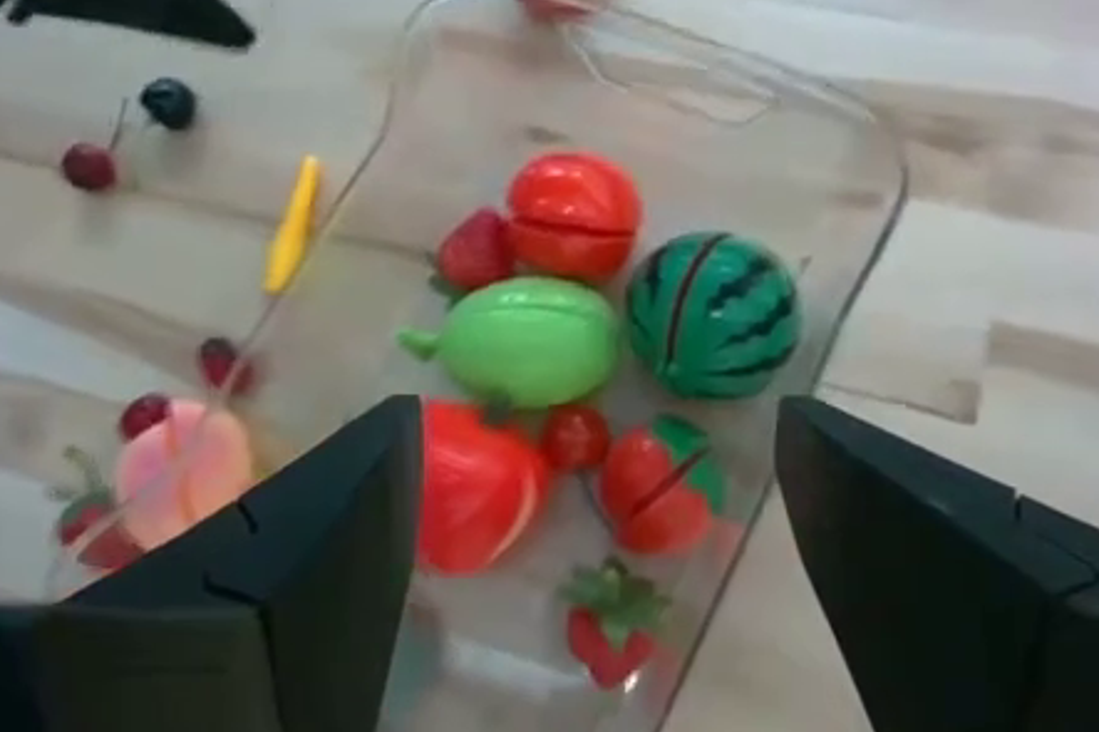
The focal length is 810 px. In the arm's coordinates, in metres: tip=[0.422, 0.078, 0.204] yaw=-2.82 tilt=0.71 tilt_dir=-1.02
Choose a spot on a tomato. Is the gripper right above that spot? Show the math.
Tomato: pixel (484, 472)
Where the gripper would land: (677, 509)
Offset right in the picture ≈ -0.063 m
Offset up in the picture ≈ 0.011 m
Picture right, in the arm's axes = (cos(yaw), sin(yaw)) = (cos(-2.82), sin(-2.82)) = (-0.949, -0.316)
Picture up, in the arm's axes = (-sin(yaw), cos(yaw)) = (0.316, -0.949)
Move = offset right × picture right + offset up × picture up = -0.063 × (-0.949, -0.316) + 0.011 × (0.316, -0.949) = (0.063, 0.009) m
Goal = tip + move = (0.422, 0.078) + (0.063, 0.009) = (0.485, 0.087) m
Distance to move = √(0.063² + 0.009²) = 0.064 m
Lined up (within 0.02 m)? 0.064 ≥ 0.02, so no
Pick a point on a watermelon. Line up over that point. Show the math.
Watermelon: pixel (710, 291)
Where the gripper would land: (677, 509)
Offset right in the picture ≈ 0.015 m
Offset up in the picture ≈ 0.070 m
Picture right, in the arm's axes = (cos(yaw), sin(yaw)) = (cos(-2.82), sin(-2.82)) = (-0.949, -0.316)
Picture up, in the arm's axes = (-sin(yaw), cos(yaw)) = (0.316, -0.949)
Move = offset right × picture right + offset up × picture up = 0.015 × (-0.949, -0.316) + 0.070 × (0.316, -0.949) = (0.008, -0.071) m
Goal = tip + move = (0.422, 0.078) + (0.008, -0.071) = (0.430, 0.007) m
Distance to move = √(0.008² + (-0.071)²) = 0.071 m
Lined up before the move (within 0.02 m)? 0.071 ≥ 0.02, so no
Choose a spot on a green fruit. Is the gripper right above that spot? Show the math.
Green fruit: pixel (524, 346)
Where the gripper would land: (677, 509)
Offset right in the picture ≈ -0.050 m
Offset up in the picture ≈ 0.055 m
Picture right, in the arm's axes = (cos(yaw), sin(yaw)) = (cos(-2.82), sin(-2.82)) = (-0.949, -0.316)
Picture up, in the arm's axes = (-sin(yaw), cos(yaw)) = (0.316, -0.949)
Move = offset right × picture right + offset up × picture up = -0.050 × (-0.949, -0.316) + 0.055 × (0.316, -0.949) = (0.065, -0.036) m
Goal = tip + move = (0.422, 0.078) + (0.065, -0.036) = (0.487, 0.042) m
Distance to move = √(0.065² + (-0.036)²) = 0.074 m
Lined up (within 0.02 m)? 0.074 ≥ 0.02, so no
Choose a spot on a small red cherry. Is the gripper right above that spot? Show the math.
Small red cherry: pixel (142, 415)
Where the gripper would land: (677, 509)
Offset right in the picture ≈ -0.214 m
Offset up in the picture ≈ 0.038 m
Picture right, in the arm's axes = (cos(yaw), sin(yaw)) = (cos(-2.82), sin(-2.82)) = (-0.949, -0.316)
Picture up, in the arm's axes = (-sin(yaw), cos(yaw)) = (0.316, -0.949)
Move = offset right × picture right + offset up × picture up = -0.214 × (-0.949, -0.316) + 0.038 × (0.316, -0.949) = (0.215, 0.032) m
Goal = tip + move = (0.422, 0.078) + (0.215, 0.032) = (0.637, 0.110) m
Distance to move = √(0.215² + 0.032²) = 0.217 m
Lined up (within 0.02 m)? 0.217 ≥ 0.02, so no
